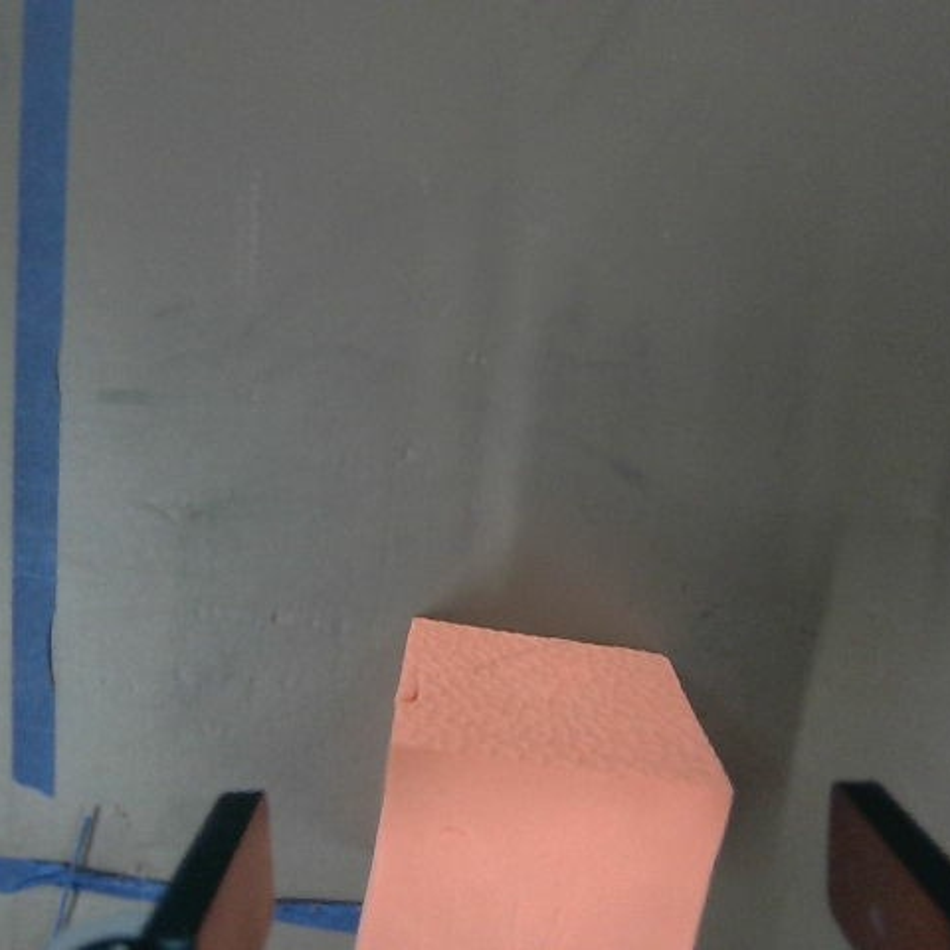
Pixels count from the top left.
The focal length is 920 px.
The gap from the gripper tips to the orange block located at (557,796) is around 0.008 m.
